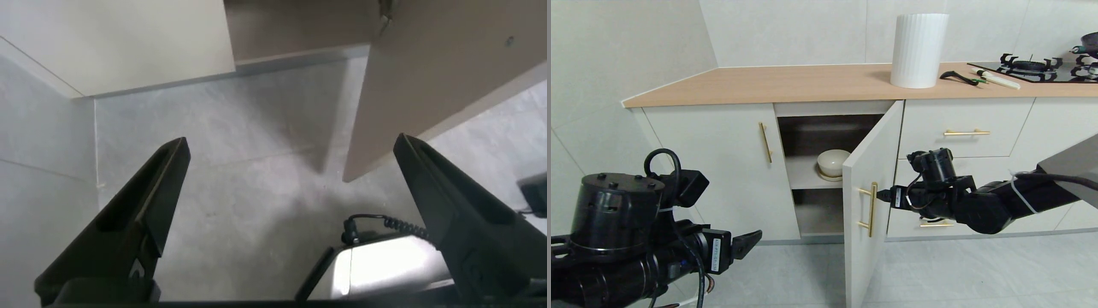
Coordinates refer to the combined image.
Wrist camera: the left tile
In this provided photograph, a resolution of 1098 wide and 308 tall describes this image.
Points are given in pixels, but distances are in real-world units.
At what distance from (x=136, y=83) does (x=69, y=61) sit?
0.14 metres

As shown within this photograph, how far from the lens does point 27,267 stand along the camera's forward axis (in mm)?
495

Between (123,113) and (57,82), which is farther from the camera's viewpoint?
(123,113)

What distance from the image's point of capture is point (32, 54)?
19.57 inches

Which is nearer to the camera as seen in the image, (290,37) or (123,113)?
(290,37)

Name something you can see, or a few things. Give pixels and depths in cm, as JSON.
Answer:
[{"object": "grey floor", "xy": [255, 171], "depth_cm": 76.6}]

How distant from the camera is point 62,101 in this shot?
0.65m

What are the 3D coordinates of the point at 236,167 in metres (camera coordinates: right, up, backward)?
(-0.099, -0.024, -0.768)

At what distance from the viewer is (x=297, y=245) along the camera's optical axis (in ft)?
2.40

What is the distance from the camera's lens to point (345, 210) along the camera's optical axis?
75.4cm

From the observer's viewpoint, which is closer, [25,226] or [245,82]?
[25,226]

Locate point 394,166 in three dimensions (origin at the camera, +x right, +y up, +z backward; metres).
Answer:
(0.345, -0.022, -0.778)

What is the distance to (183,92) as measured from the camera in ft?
2.62

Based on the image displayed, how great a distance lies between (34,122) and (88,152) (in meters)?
0.18

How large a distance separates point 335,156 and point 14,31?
714 mm

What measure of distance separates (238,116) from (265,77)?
5.58 inches

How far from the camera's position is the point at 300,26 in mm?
692

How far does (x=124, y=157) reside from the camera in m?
0.76
